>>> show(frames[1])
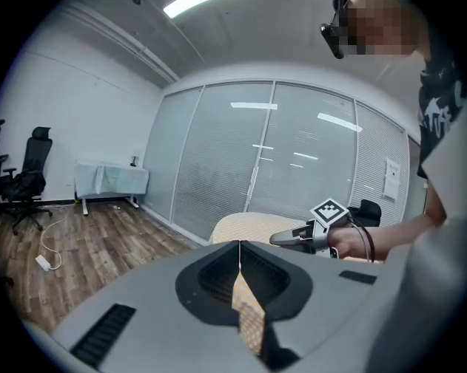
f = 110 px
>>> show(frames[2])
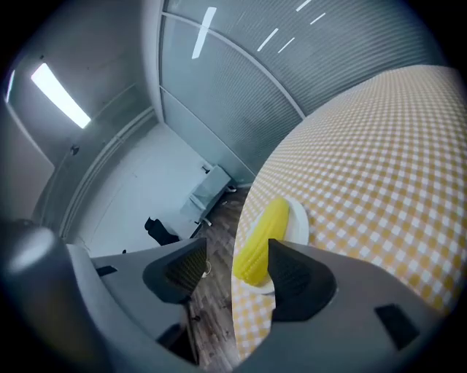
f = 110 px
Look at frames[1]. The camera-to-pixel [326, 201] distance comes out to 8.9 in.
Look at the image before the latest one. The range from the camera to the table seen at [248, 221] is 28.4 in.
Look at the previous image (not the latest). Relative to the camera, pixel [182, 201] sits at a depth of 61.0 in.
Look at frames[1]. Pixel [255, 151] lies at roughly 47.9 in from the camera.
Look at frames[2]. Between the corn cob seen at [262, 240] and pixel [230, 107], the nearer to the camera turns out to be the corn cob seen at [262, 240].
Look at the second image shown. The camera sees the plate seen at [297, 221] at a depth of 6.6 in.
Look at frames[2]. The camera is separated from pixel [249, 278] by 5.2 in.
